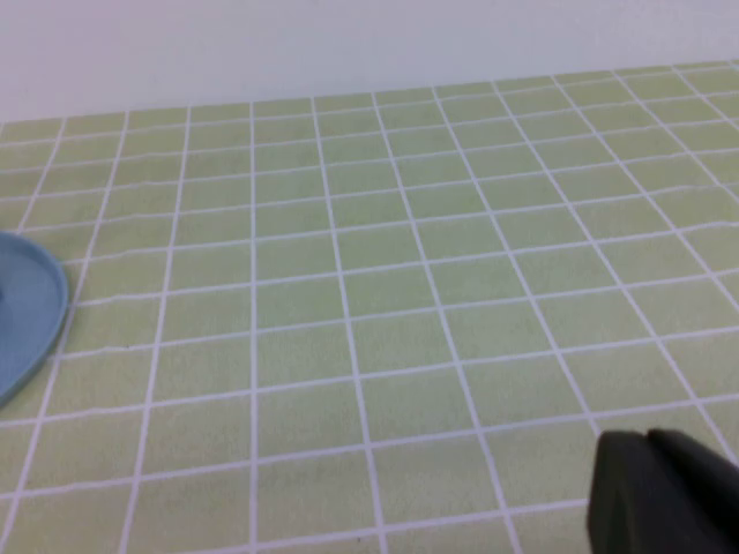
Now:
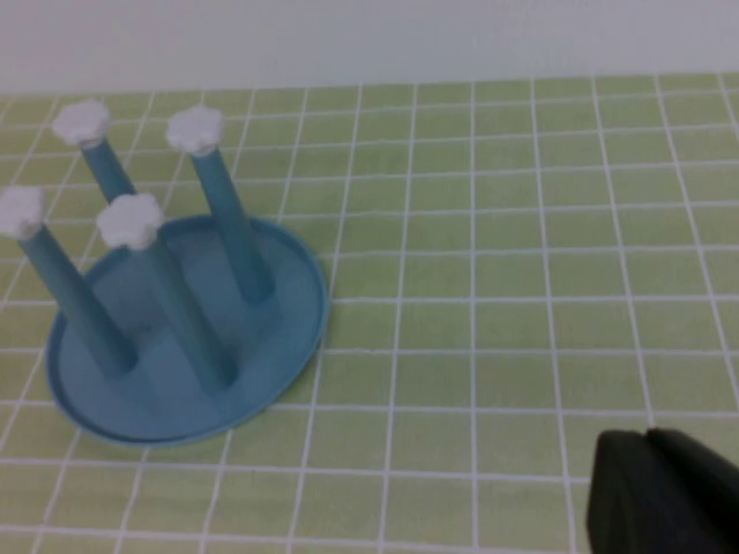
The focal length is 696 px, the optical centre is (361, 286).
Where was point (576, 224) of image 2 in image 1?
[363, 207]
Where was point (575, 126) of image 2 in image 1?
[356, 130]
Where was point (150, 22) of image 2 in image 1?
out of view
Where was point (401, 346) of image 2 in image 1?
[164, 339]
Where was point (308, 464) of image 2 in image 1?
[27, 486]
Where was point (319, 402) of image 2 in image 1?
[49, 412]
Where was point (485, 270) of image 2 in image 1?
[267, 255]
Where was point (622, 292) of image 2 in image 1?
[416, 259]
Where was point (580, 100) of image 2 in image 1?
[359, 111]
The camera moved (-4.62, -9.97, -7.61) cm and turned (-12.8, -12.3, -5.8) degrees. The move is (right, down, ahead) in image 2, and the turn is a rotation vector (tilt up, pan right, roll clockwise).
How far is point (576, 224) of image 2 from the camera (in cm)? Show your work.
Same point in image 1: (363, 207)
Lens distortion: small
Without the rotation = (363, 207) rotated by (12.8, 12.3, 5.8) degrees = (537, 47)
Disparity in y = 47 − 224 = -177 px
Pixels from centre = 47 − 286 = -239 px
Depth = (focal length × move down − pixels from centre × move ahead) ÷ disparity = (696 × (-9.97) − (-239) × (-7.61)) ÷ (-177) = (-6939.12 − 1818.79) ÷ (-177) = -8757.91 ÷ (-177) = 49.5 cm
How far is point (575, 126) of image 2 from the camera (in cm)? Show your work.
Same point in image 1: (356, 130)
Lens distortion: small
Without the rotation = (356, 130) rotated by (12.8, 12.3, 5.8) degrees = (540, -43)
Disparity in y = -43 − 126 = -169 px
Pixels from centre = -43 − 286 = -329 px
Depth = (focal length × move down − pixels from centre × move ahead) ÷ disparity = (696 × (-9.97) − (-329) × (-7.61)) ÷ (-169) = (-6939.12 − 2503.69) ÷ (-169) = -9442.81 ÷ (-169) = 55.9 cm
